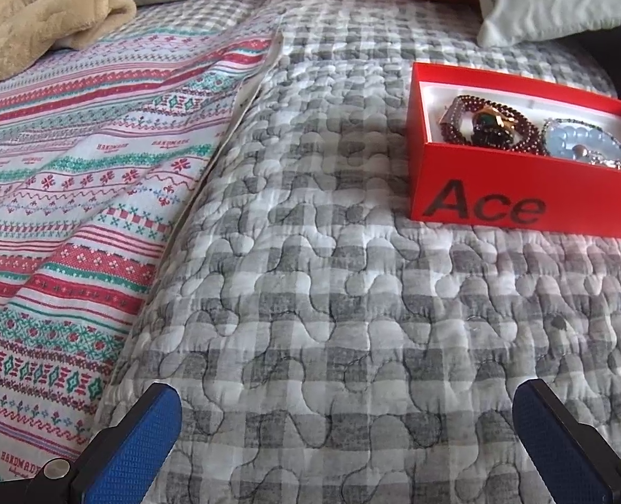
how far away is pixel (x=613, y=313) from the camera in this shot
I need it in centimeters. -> The depth is 16.9 centimeters.
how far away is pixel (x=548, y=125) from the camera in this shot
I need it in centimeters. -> The depth is 21.0 centimeters.
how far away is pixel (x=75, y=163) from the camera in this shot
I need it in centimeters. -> The depth is 35.9 centimeters.
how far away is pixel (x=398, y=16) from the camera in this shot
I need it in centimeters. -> The depth is 47.1 centimeters.
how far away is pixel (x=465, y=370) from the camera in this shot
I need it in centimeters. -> The depth is 16.1 centimeters.
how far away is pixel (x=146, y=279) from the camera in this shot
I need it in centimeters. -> The depth is 27.2 centimeters.
